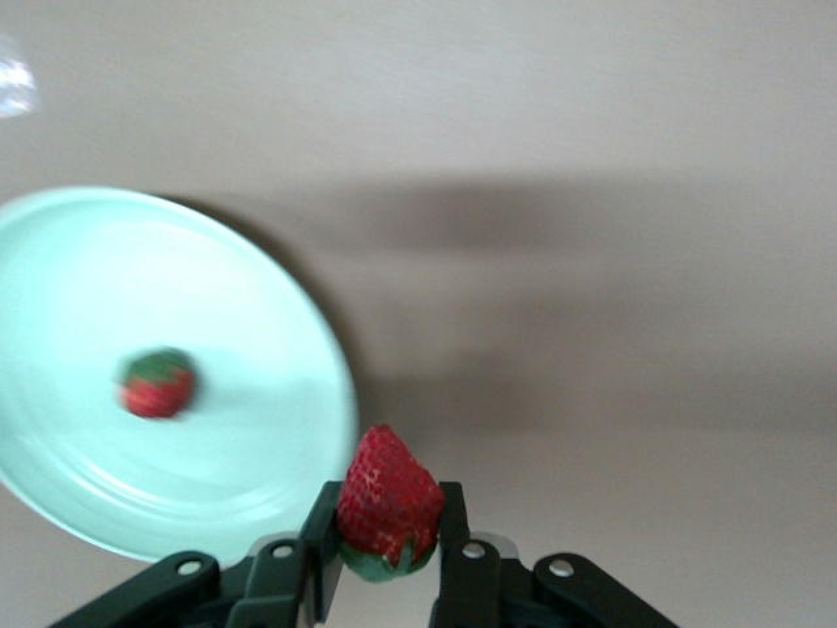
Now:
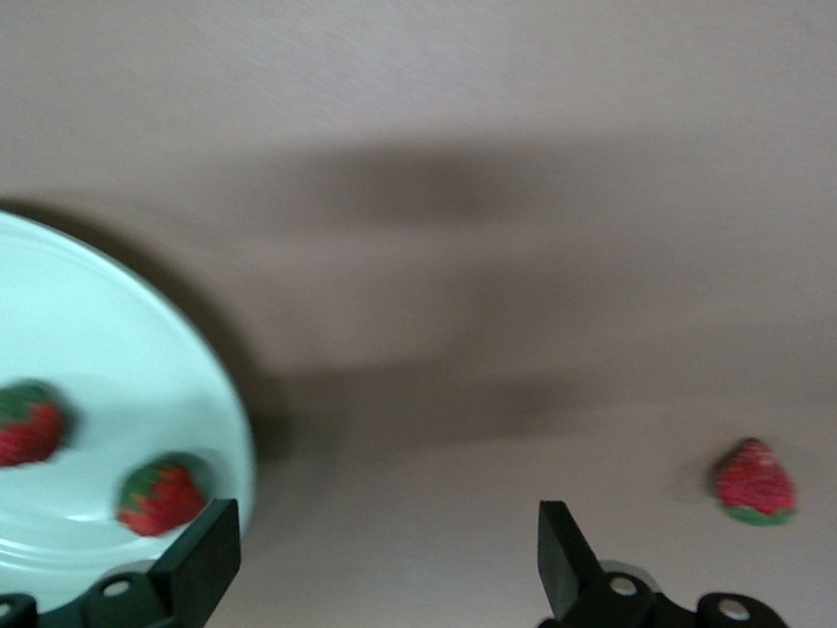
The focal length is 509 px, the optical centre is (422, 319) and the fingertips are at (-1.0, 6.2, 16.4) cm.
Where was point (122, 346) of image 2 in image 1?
[255, 327]
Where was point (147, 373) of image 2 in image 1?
[271, 353]
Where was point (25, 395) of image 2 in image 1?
[169, 360]
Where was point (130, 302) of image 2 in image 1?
[270, 289]
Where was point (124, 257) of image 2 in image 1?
[273, 252]
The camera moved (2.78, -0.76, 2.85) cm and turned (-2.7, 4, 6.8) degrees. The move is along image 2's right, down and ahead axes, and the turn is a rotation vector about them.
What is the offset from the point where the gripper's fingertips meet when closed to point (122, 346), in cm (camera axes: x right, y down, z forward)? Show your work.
Match in image 1: (255, 327)
Lens distortion: small
Corrected for the turn = (255, 327) rotated by (2.7, -4, -6.8) degrees = (216, 325)
Disparity in x = 216 - 122 = 94 px
Pixels from centre = 216 - 422 = -206 px
Depth = (focal length * move right - pixels from centre * move ahead) / disparity = (509 * 2.78 - (-206) * 2.85) / 94 = (1415.02 - (-587.1)) / 94 = 2002.12 / 94 = 21.3 cm
Right of the camera ≈ -12.7 cm
Down from the camera ≈ 1.1 cm
From the fingertips = (right, down, depth) - fingertips = (-12.7, 1.1, 21.3) - (-1.0, 6.2, 16.4) = (-11.7, -5.1, 4.9) cm
Between the fingers? no
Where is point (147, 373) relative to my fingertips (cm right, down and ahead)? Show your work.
Match in image 1: (271, 353)
Lens distortion: small
Corrected for the turn = (271, 353) rotated by (2.7, -4, -6.8) degrees = (236, 350)
Disparity in x = 236 - 147 = 89 px
Pixels from centre = 236 - 422 = -186 px
Depth = (focal length * move right - pixels from centre * move ahead) / disparity = (509 * 2.78 - (-186) * 2.85) / 89 = (1415.02 - (-530.1)) / 89 = 1945.12 / 89 = 21.9 cm
Right of the camera ≈ -12.0 cm
Down from the camera ≈ 2.3 cm
From the fingertips = (right, down, depth) - fingertips = (-12.0, 2.3, 21.9) - (-1.0, 6.2, 16.4) = (-11.0, -3.9, 5.5) cm
Between the fingers? no
